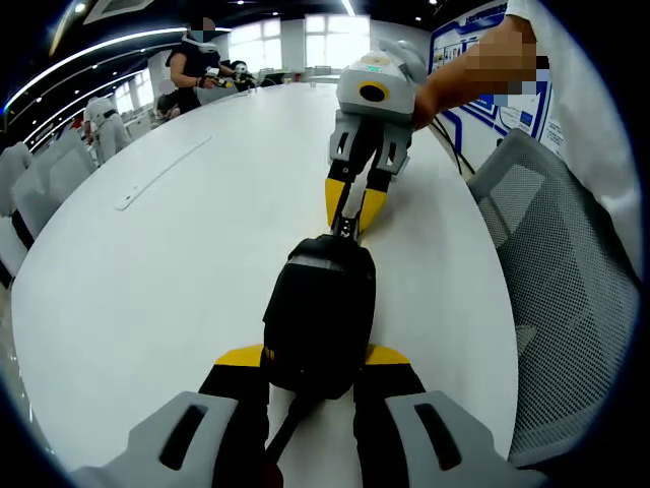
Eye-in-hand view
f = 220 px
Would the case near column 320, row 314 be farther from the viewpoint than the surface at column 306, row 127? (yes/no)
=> no
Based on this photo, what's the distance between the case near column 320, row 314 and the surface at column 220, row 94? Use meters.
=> The distance separating the case near column 320, row 314 and the surface at column 220, row 94 is roughly 1.537 m.
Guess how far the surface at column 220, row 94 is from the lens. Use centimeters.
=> The camera sees the surface at column 220, row 94 at a depth of 101.7 cm.
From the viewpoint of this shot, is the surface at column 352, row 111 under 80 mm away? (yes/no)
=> no
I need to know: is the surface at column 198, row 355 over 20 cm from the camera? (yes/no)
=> no
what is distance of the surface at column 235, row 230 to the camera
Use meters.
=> The surface at column 235, row 230 sits 0.223 m from the camera.
